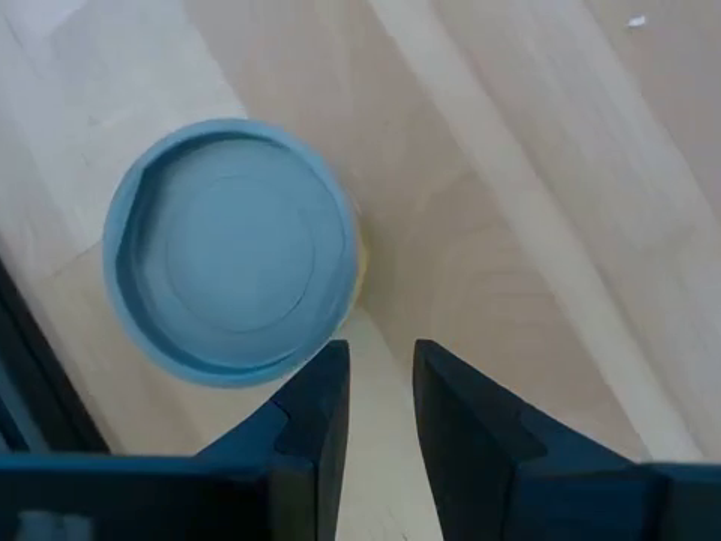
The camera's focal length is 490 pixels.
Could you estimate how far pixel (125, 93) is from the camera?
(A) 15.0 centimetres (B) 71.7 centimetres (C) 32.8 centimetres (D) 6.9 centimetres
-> (A)
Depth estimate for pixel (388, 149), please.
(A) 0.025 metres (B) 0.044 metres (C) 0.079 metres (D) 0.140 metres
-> (D)
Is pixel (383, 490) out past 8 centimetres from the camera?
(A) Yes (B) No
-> (A)
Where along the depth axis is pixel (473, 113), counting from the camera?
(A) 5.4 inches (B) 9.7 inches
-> (A)
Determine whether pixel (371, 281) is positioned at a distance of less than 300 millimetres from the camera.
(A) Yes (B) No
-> (A)
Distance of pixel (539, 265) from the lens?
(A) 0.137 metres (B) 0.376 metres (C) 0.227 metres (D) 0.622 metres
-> (A)
